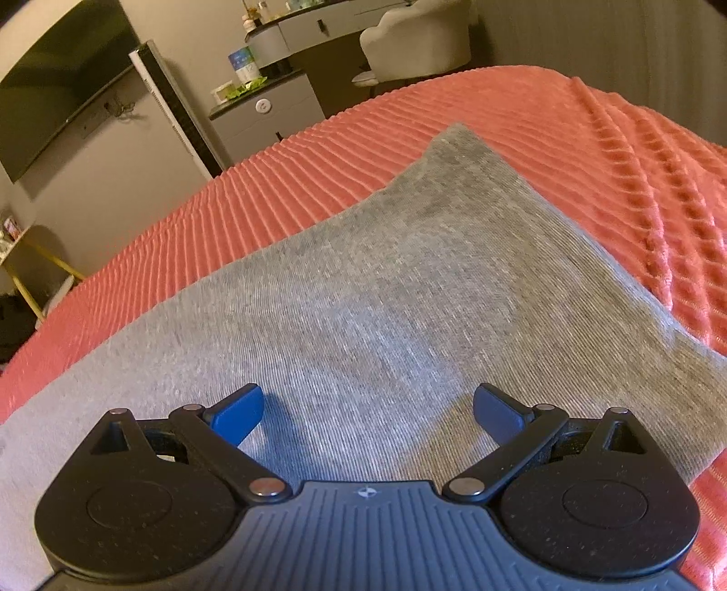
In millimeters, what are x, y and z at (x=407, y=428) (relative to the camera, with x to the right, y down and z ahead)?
(16, 47, 131)

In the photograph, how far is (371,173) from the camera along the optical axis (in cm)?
27.3

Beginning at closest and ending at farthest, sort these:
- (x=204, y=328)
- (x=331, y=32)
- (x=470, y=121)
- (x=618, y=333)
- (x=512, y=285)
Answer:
(x=618, y=333) < (x=512, y=285) < (x=204, y=328) < (x=470, y=121) < (x=331, y=32)

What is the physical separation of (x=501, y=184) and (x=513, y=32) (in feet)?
3.97

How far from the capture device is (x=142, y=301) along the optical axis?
0.28 m

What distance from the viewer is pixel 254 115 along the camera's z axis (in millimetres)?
1038

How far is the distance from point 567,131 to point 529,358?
0.710 ft

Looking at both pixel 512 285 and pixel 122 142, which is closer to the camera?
pixel 512 285

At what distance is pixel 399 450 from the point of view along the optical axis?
12.7 cm

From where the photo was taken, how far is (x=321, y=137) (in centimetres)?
38.1

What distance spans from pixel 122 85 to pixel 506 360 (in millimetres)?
1826

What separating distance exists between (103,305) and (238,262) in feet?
0.78

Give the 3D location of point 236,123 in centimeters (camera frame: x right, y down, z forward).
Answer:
(-46.5, -66.7, 103.1)

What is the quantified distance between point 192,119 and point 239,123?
0.869 ft

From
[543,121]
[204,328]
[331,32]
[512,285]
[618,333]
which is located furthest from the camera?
[331,32]

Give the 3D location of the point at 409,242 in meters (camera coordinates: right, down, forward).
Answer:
(0.024, -0.038, 0.187)

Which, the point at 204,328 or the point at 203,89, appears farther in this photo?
the point at 203,89

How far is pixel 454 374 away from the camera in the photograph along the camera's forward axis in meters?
0.14

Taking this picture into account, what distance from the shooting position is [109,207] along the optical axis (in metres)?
1.35

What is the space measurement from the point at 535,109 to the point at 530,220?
0.648ft

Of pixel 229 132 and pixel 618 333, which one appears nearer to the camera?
pixel 618 333

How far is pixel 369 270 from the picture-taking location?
7.29 inches

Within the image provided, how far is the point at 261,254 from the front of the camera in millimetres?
225
